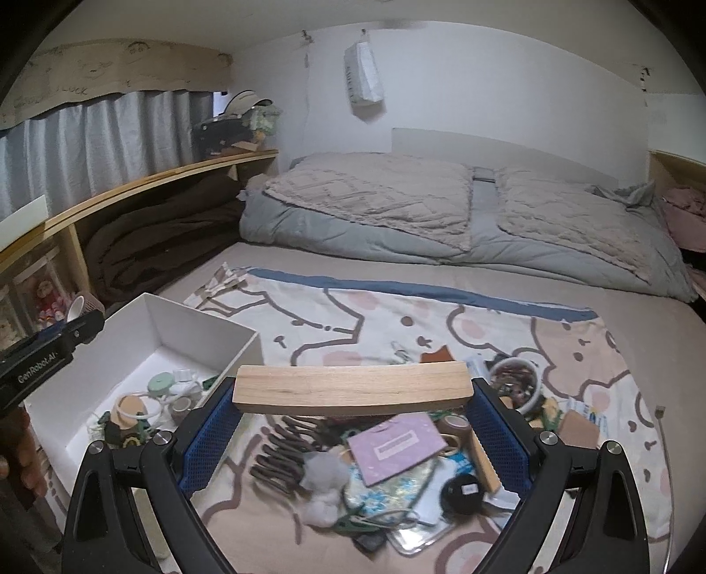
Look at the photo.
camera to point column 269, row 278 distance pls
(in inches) About 25.1in
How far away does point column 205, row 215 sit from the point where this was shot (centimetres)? About 70.2cm
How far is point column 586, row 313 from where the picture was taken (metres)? About 0.484m
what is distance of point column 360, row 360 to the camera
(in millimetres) About 428mm
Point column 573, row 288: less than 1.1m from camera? Yep
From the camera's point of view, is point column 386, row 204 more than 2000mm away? Nope
